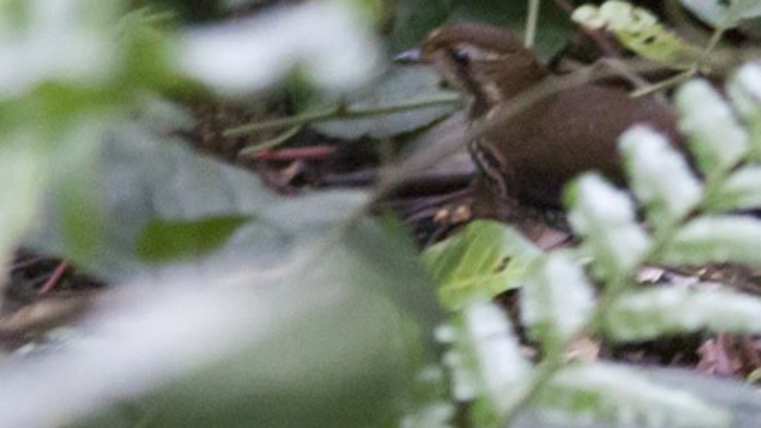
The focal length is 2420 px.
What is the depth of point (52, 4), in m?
0.77
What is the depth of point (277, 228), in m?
0.91
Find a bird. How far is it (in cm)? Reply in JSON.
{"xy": [534, 117], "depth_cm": 134.8}
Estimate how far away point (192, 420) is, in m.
0.78
